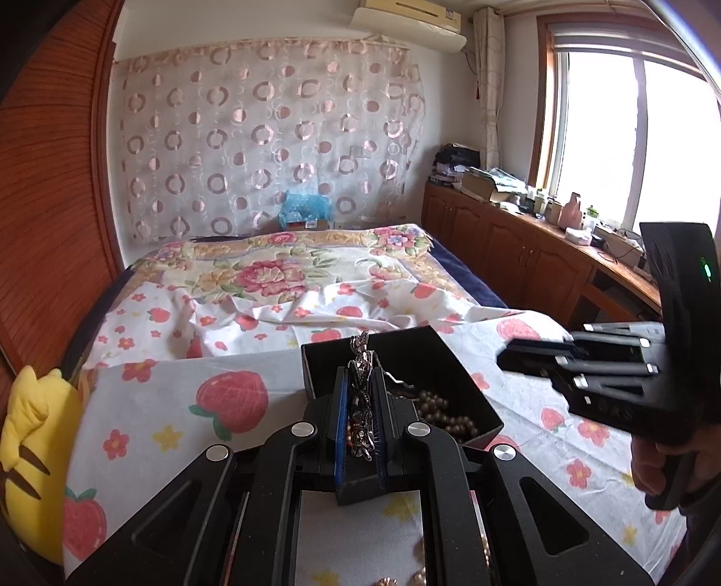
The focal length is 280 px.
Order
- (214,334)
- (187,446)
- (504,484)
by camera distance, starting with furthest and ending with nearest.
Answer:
(214,334), (187,446), (504,484)

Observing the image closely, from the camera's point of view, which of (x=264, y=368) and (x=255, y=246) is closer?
(x=264, y=368)

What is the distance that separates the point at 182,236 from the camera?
1694 mm

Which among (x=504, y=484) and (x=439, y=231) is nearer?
(x=504, y=484)

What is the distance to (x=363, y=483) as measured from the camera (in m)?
0.141

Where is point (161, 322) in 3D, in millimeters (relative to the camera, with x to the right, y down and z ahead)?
(-593, 47, 672)

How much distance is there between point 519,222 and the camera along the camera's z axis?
1309mm

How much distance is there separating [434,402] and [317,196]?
192.4 centimetres

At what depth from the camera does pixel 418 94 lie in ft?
5.348

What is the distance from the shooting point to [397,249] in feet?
4.213

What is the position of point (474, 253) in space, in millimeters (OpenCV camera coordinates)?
(763, -355, 1716)

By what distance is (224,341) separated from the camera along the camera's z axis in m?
0.643

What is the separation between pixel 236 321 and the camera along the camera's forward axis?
74.8cm

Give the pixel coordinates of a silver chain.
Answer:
[362, 361]

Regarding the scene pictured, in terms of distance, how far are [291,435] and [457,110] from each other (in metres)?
2.511

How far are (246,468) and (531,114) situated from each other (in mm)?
2258

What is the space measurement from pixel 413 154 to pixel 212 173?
150.7 centimetres

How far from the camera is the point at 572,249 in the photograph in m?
1.016
